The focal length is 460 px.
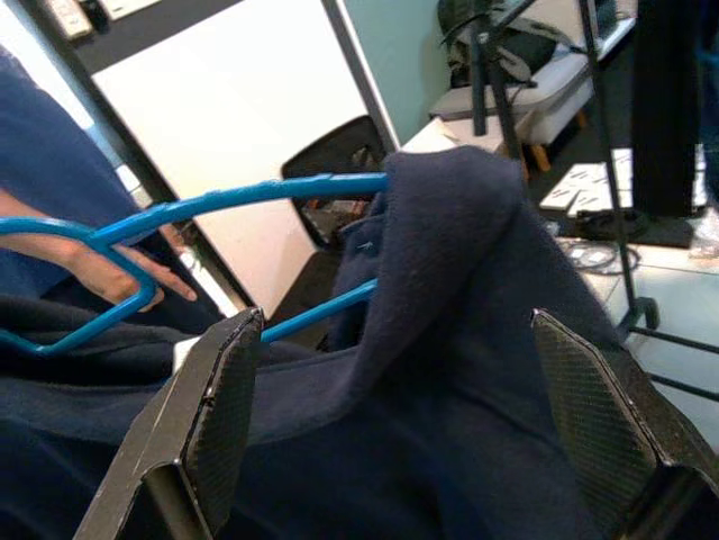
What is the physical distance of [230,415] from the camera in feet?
0.277

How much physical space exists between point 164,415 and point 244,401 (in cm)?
2.1

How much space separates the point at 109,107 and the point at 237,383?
3.872 feet

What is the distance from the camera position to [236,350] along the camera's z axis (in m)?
0.091

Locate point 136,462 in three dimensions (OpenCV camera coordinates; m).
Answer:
(-0.034, 0.030, 0.068)

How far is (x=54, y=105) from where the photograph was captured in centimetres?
79.4

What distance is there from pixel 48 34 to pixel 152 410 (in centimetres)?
121.7

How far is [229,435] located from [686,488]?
0.243ft

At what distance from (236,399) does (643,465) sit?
0.070 metres

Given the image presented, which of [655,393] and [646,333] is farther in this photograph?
[646,333]

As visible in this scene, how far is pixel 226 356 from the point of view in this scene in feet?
0.284

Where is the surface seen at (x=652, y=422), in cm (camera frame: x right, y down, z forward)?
(4.7, 2.5, 7.3)

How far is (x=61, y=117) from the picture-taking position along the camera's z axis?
0.792 metres

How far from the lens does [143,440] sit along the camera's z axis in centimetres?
7.1

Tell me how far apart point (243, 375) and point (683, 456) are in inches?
3.00

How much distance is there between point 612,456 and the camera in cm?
7.7

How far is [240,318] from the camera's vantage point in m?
0.103

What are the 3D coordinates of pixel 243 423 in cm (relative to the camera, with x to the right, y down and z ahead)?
(-2.4, 3.2, 9.2)

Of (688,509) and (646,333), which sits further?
(646,333)

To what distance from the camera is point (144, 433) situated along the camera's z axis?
72mm
